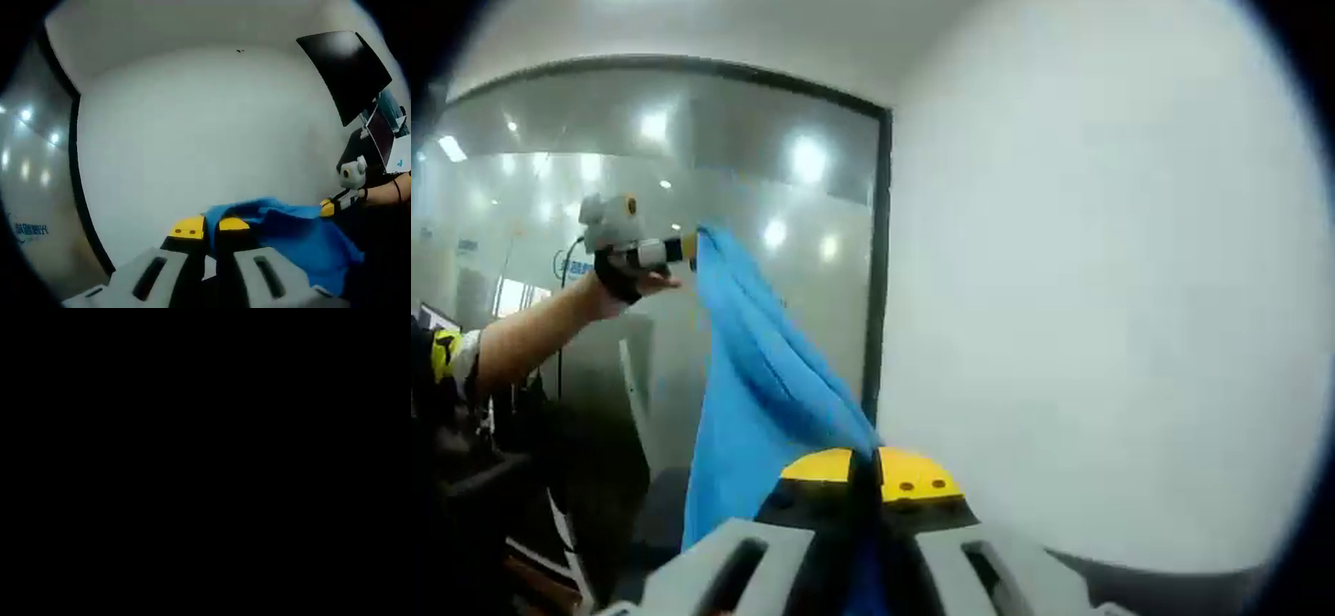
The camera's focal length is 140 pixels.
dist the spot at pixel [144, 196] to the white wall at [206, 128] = 502 millimetres.
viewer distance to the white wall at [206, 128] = 779 millimetres.
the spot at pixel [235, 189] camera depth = 693 millimetres.
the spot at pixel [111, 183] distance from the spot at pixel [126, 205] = 146 millimetres.
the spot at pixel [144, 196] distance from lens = 603 millimetres.
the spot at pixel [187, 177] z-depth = 671 millimetres.
